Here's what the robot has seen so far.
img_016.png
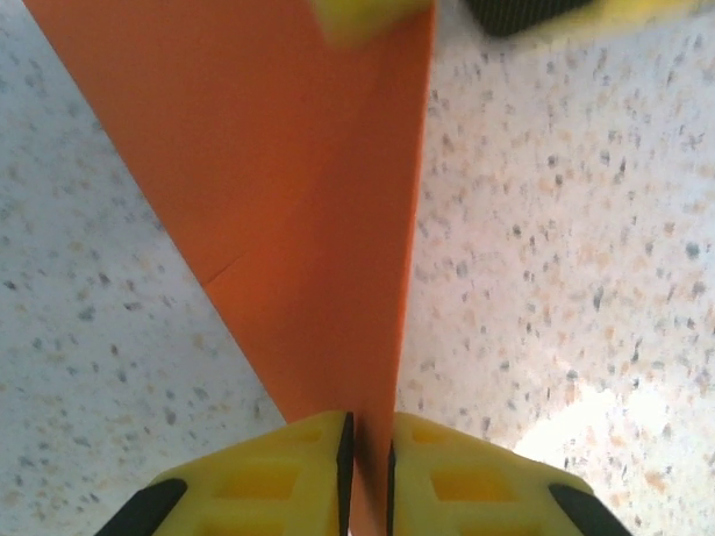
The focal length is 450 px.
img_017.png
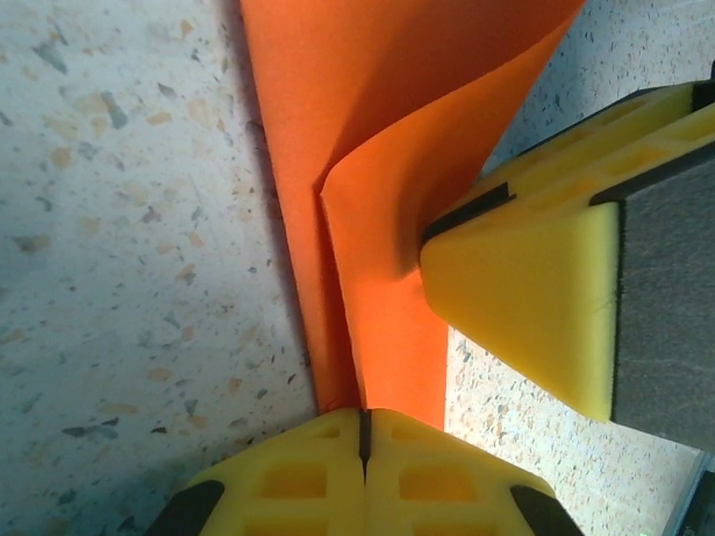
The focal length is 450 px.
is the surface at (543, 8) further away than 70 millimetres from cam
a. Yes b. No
a

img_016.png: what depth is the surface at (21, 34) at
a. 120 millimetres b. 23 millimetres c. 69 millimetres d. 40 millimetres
a

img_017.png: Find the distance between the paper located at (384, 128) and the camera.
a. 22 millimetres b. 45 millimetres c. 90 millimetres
c

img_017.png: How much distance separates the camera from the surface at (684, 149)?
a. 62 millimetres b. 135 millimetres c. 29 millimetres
a

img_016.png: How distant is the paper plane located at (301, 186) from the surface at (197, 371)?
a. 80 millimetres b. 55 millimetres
b

